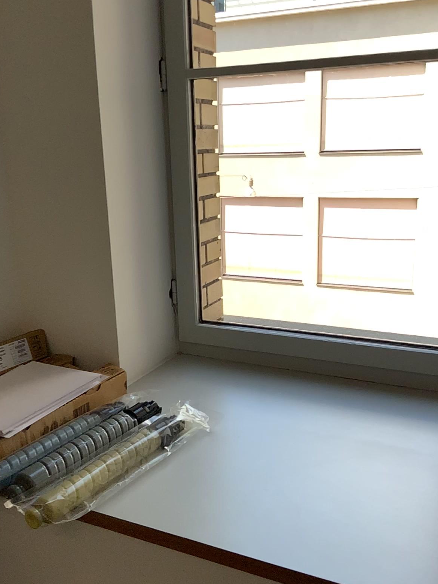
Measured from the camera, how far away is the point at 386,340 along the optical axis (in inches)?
62.4

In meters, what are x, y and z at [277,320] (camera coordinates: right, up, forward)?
(0.20, -0.10, 2.09)

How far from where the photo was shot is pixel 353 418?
1376mm

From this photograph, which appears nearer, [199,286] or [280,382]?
[280,382]

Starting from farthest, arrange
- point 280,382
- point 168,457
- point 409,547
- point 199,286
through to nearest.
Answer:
point 199,286 > point 280,382 > point 168,457 > point 409,547

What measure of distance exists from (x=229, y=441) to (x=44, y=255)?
69cm

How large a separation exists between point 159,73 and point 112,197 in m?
0.38

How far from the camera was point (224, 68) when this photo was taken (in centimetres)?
149

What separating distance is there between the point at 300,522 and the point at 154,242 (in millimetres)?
902

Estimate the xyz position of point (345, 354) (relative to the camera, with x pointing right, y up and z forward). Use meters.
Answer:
(0.33, -0.16, 1.56)

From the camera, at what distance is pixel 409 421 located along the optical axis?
1361mm

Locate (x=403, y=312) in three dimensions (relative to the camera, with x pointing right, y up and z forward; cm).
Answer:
(63, -7, 203)

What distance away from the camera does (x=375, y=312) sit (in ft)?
6.94

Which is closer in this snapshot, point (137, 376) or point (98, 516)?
point (98, 516)

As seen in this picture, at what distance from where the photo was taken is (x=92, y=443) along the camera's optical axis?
1186 millimetres

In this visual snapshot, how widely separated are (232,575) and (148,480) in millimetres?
250

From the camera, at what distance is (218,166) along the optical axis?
9.78 feet

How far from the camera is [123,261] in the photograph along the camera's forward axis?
5.06ft

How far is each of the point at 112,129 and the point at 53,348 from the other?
0.61 metres

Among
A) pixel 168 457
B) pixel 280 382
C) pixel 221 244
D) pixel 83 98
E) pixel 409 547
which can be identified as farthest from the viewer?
pixel 221 244

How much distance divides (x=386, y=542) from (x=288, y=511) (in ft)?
0.55

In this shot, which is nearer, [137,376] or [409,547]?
[409,547]

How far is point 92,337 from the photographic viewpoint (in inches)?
61.5
